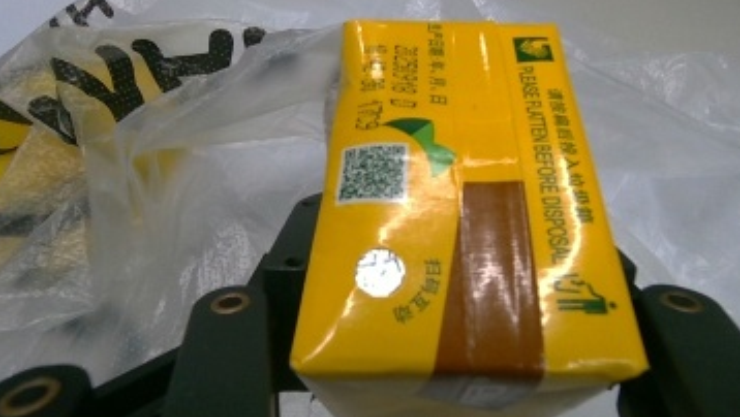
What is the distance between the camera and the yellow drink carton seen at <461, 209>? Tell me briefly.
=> Its depth is about 7.0 cm.
